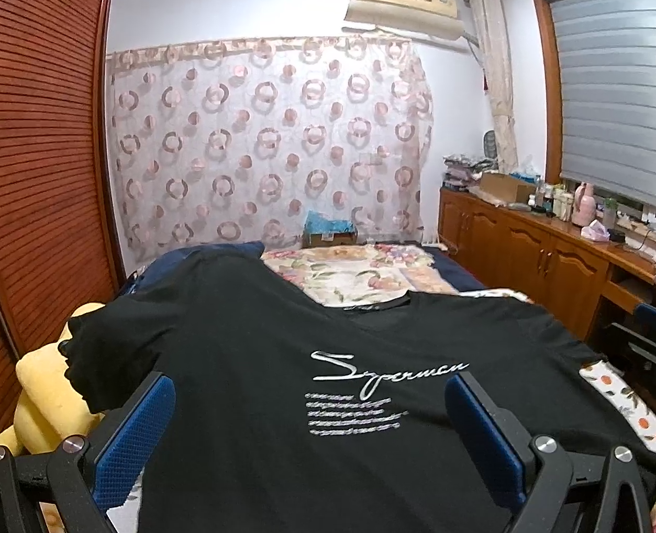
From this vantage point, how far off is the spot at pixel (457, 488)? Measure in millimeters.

209 mm.

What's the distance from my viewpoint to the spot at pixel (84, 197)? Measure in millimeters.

876 mm.

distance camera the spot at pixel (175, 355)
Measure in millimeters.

250 mm.

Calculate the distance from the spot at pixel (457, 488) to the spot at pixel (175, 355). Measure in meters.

0.270 m.

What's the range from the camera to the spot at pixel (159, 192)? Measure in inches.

73.5 in.

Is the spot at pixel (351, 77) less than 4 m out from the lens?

Yes.

